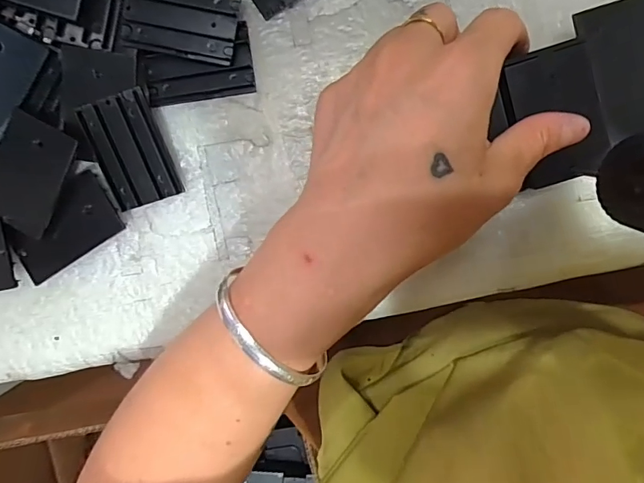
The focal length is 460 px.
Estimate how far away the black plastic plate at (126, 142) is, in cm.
22.7
